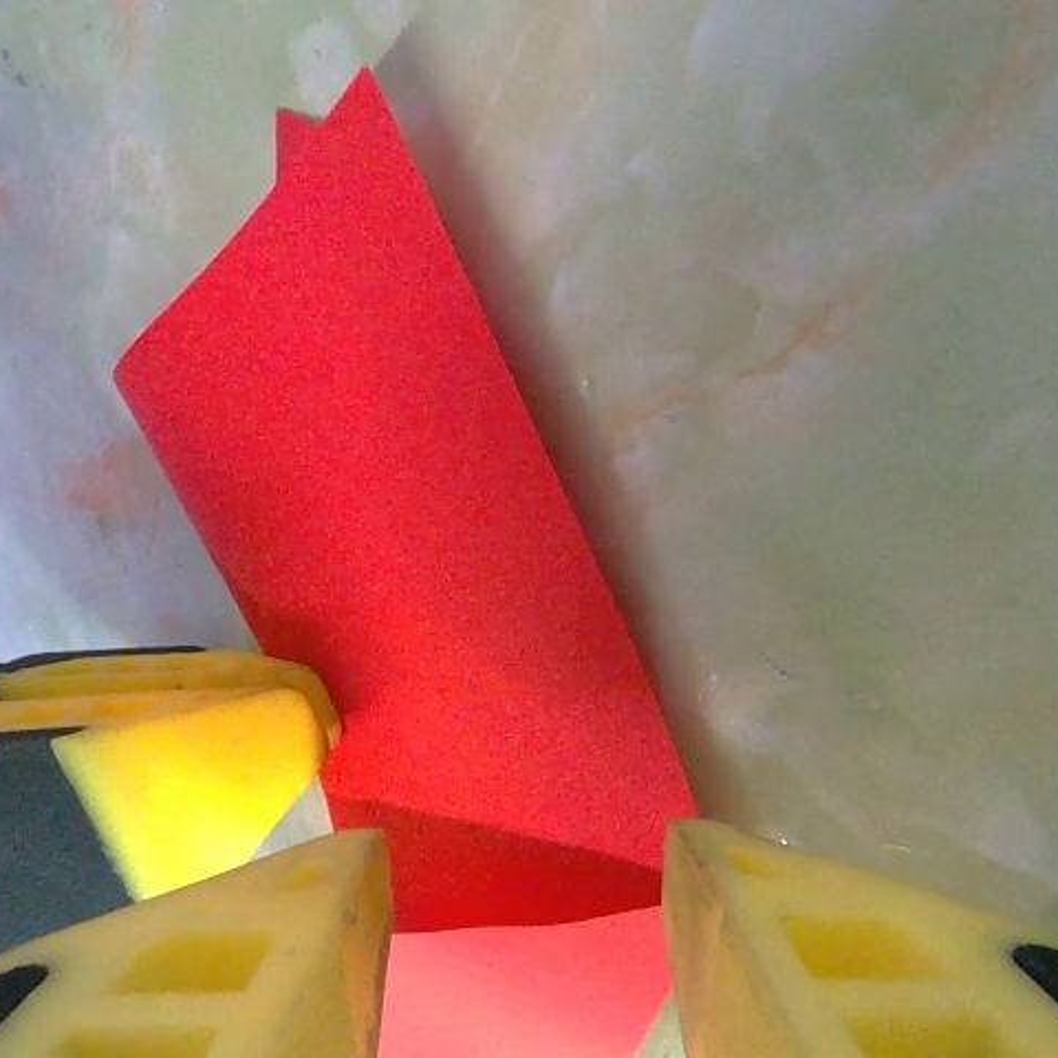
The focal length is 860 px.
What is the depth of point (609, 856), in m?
0.12
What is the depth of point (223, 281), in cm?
13.6
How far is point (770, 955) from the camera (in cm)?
6.4
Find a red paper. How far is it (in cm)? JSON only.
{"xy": [325, 402], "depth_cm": 12.7}
